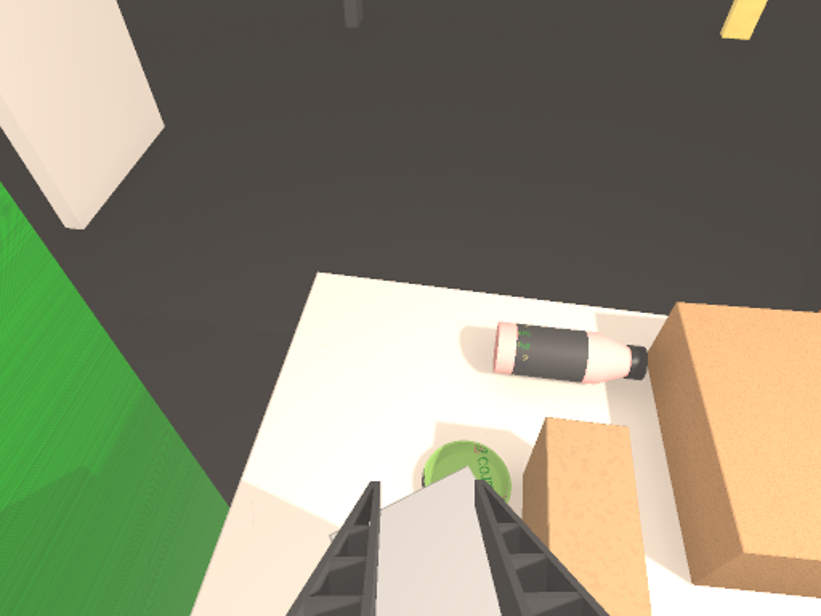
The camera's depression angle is 51°.
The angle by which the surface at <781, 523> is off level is 0°.
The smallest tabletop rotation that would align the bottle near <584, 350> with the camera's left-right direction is 8°.
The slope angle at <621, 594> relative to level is 0°.
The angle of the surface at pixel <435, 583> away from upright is 90°.
